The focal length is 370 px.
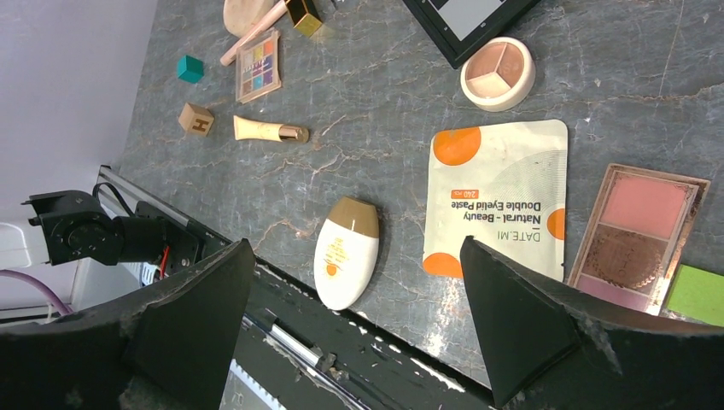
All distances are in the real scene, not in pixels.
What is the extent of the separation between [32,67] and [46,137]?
116 mm

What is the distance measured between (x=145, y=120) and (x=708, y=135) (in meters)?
0.71

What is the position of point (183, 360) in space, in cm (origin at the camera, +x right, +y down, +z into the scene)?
(-4.4, 3.8, 9.1)

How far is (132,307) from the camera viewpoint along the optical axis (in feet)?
0.26

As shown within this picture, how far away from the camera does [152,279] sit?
0.55 m

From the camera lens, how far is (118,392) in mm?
67

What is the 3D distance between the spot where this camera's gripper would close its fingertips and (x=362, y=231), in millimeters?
156

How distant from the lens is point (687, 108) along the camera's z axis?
20.8 centimetres

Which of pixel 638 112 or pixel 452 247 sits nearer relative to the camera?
pixel 638 112

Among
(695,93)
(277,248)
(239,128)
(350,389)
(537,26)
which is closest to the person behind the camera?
(695,93)

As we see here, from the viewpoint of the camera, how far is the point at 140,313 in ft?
0.25

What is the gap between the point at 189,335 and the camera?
94 mm

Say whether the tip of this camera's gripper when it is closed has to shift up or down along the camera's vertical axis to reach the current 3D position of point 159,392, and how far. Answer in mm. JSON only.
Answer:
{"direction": "down", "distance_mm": 24}

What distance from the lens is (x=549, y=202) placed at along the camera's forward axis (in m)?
0.24

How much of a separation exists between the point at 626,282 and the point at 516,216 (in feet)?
0.24

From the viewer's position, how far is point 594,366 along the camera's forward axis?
65mm

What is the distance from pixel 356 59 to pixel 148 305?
12.77 inches

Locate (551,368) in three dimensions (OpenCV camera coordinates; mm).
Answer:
(42, 36, 80)

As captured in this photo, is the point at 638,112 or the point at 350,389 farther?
the point at 350,389

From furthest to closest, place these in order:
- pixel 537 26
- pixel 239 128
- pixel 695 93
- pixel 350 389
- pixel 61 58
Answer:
pixel 61 58 → pixel 239 128 → pixel 350 389 → pixel 537 26 → pixel 695 93

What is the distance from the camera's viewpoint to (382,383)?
30.5cm

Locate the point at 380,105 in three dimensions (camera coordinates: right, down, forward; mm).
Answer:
(18, -91, 335)

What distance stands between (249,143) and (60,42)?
0.47 meters

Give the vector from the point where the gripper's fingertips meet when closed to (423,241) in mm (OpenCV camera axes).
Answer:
(52, 11, 147)

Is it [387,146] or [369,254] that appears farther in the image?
[387,146]

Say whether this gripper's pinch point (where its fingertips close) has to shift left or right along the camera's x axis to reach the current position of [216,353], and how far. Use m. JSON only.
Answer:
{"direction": "left", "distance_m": 0.042}

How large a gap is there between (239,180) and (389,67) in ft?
0.75
